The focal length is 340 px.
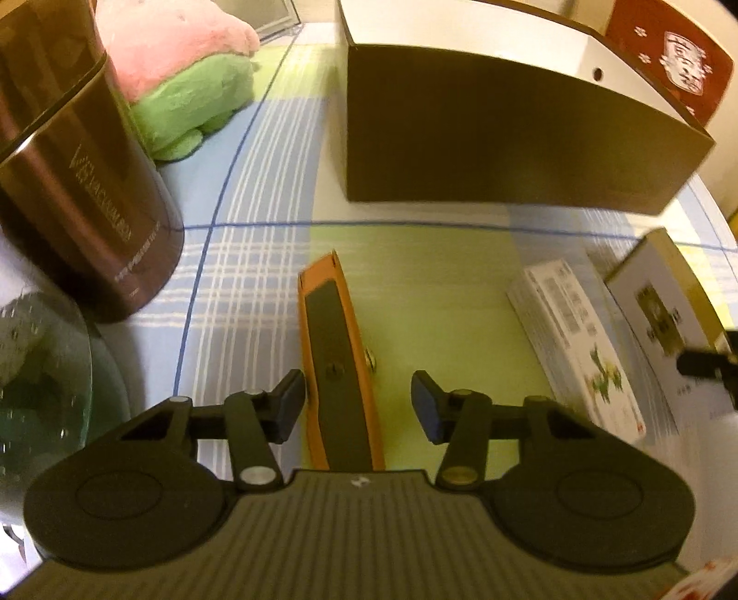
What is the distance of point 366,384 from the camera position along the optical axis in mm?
139

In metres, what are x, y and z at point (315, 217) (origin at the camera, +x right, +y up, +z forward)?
(-0.031, 0.053, 0.234)

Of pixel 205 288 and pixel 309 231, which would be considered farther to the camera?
pixel 309 231

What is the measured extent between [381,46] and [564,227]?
0.202 meters

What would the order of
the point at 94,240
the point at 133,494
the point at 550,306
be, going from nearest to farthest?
the point at 133,494 < the point at 94,240 < the point at 550,306

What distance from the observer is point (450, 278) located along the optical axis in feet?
0.705

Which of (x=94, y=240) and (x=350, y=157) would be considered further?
(x=350, y=157)

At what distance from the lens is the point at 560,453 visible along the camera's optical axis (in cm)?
6.0

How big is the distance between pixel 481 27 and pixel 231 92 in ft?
0.984

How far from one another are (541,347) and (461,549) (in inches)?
6.71

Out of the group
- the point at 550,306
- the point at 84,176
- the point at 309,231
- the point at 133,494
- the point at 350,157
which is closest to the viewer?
the point at 133,494

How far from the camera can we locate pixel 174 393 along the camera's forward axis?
169mm

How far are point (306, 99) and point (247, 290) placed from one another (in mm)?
224

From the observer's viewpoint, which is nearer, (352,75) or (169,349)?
(352,75)

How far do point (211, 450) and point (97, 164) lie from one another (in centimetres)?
15.3

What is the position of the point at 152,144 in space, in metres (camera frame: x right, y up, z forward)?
(-0.166, 0.119, 0.219)

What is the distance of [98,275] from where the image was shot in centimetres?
15.1

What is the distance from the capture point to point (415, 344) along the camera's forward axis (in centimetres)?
19.2

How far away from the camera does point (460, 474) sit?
2.37 inches

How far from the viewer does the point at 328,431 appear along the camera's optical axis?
0.424ft

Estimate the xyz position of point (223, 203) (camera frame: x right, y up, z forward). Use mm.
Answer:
(-103, 68, 238)

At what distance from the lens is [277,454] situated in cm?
15.8

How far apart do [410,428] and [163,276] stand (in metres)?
0.177
